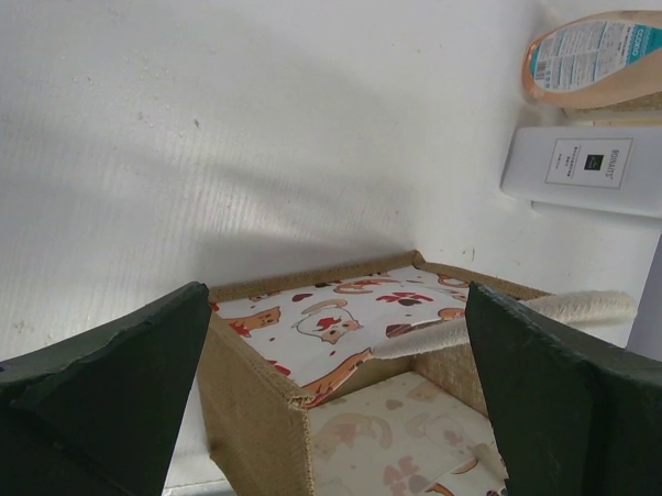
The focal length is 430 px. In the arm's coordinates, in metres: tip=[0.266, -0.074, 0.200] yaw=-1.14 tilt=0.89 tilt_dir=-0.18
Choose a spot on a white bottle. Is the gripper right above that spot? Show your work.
White bottle: pixel (625, 171)
Spot straight below the gripper: (189, 221)
Error right in the image ≈ 0.339 m
Error up in the image ≈ 0.032 m
Image right, in the arm's axes = (cos(yaw), sin(yaw)) = (cos(-1.14), sin(-1.14)) = (0.418, -0.909)
Image up, in the arm's axes = (-sin(yaw), cos(yaw)) = (0.909, 0.418)
Move = error right × image right + error up × image up = 0.339 × (0.418, -0.909) + 0.032 × (0.909, 0.418) = (0.171, -0.295) m
New position = tip + move = (0.266, -0.074) + (0.171, -0.295) = (0.437, -0.369) m
Length of the move = √(0.171² + (-0.295)²) = 0.341 m
Lined up (within 0.02 m)? 0.341 ≥ 0.02, so no
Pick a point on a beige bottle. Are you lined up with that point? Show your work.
Beige bottle: pixel (607, 58)
Spot straight below the gripper: (189, 221)
Error right in the image ≈ 0.356 m
Error up in the image ≈ 0.133 m
Image right, in the arm's axes = (cos(yaw), sin(yaw)) = (cos(-1.14), sin(-1.14)) = (0.418, -0.909)
Image up, in the arm's axes = (-sin(yaw), cos(yaw)) = (0.909, 0.418)
Move = error right × image right + error up × image up = 0.356 × (0.418, -0.909) + 0.133 × (0.909, 0.418) = (0.270, -0.268) m
New position = tip + move = (0.266, -0.074) + (0.270, -0.268) = (0.536, -0.342) m
Length of the move = √(0.270² + (-0.268)²) = 0.380 m
Lined up (within 0.02 m)? 0.380 ≥ 0.02, so no
